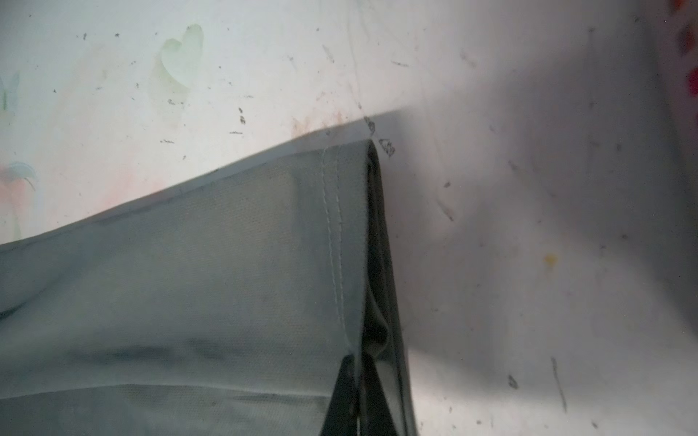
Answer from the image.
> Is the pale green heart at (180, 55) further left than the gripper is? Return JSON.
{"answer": true}
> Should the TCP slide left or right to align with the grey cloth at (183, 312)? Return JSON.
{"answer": "left"}
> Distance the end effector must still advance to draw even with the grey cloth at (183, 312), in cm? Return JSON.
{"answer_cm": 3.9}
